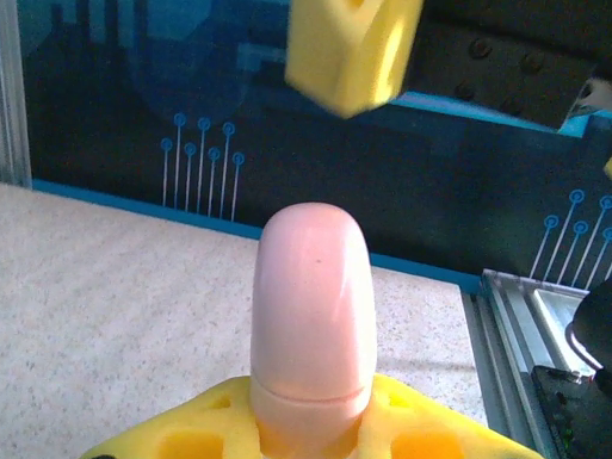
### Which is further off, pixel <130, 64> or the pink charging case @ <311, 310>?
Pixel <130, 64> is further away.

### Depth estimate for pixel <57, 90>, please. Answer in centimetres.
Estimated at 67.8 cm.

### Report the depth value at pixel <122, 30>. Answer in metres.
It's 0.631 m away.

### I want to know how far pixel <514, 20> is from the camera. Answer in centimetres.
That's 13.9 cm.

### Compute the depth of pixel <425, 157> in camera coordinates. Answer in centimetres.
The camera is 60.6 cm from pixel <425, 157>.

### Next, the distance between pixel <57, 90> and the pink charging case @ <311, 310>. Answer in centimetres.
I get 74.3 cm.

